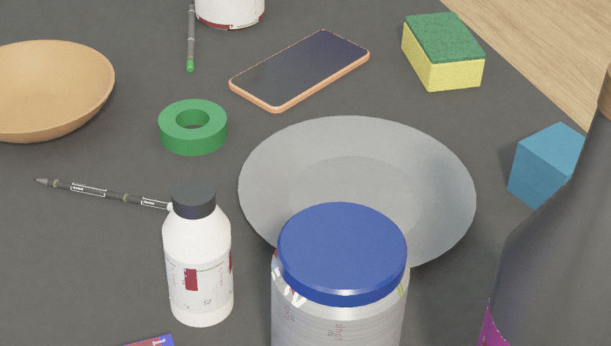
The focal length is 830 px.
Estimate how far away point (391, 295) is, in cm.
48.7
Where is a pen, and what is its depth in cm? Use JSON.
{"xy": [106, 194], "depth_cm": 71.5}
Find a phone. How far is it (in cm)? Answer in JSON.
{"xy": [298, 71], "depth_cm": 86.7}
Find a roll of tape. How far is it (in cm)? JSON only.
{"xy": [196, 137], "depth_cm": 75.9}
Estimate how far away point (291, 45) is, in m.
0.905
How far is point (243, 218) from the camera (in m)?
0.706
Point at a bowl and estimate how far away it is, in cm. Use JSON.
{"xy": [50, 89], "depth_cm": 83.6}
